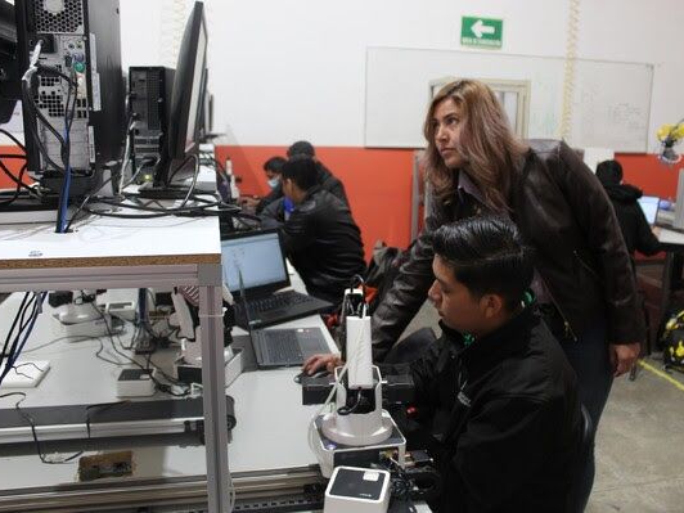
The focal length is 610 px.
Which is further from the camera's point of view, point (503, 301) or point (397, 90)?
point (397, 90)

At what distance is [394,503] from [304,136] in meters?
4.70

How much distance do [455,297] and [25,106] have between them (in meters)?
0.92

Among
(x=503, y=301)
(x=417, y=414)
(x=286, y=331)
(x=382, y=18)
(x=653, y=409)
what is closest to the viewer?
(x=503, y=301)

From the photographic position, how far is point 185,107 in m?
1.60

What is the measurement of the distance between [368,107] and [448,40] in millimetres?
956

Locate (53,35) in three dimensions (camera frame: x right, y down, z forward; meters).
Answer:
(-0.55, -0.42, 1.17)

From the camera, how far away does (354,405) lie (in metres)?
1.09

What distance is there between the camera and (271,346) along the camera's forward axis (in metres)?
1.96

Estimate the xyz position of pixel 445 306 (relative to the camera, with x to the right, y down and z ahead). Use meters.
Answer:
(0.22, 0.11, 1.32)

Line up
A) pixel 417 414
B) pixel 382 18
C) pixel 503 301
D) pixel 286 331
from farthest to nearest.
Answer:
pixel 382 18, pixel 286 331, pixel 417 414, pixel 503 301

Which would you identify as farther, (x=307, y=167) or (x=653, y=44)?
(x=653, y=44)

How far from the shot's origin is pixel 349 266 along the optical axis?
3.19 metres

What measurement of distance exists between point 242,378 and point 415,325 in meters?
2.74

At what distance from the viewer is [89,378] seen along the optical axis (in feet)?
5.54

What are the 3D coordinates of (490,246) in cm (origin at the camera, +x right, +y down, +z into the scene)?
(31, -2, 126)

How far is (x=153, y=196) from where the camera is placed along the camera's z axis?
1665 millimetres

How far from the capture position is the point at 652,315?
4.55 meters

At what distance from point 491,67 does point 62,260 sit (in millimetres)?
5377

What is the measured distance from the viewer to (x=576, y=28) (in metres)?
5.74

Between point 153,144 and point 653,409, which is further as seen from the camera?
point 653,409

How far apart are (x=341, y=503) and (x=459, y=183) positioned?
1.07 meters

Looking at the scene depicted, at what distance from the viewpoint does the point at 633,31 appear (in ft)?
19.2
